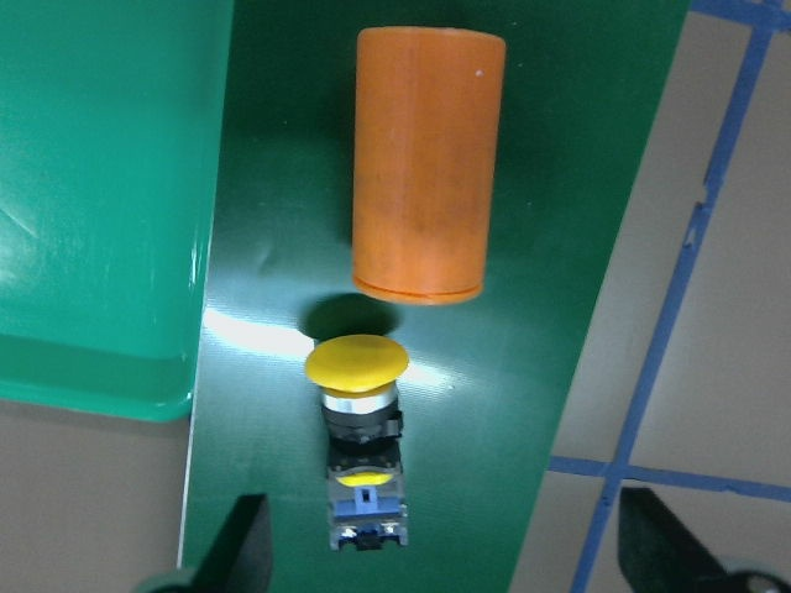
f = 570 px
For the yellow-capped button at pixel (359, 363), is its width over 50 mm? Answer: No.
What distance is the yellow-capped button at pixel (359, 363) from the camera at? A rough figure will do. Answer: The yellow-capped button at pixel (359, 363) sits about 209 mm away.
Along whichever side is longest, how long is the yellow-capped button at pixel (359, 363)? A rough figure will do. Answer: I'd say 38 mm.
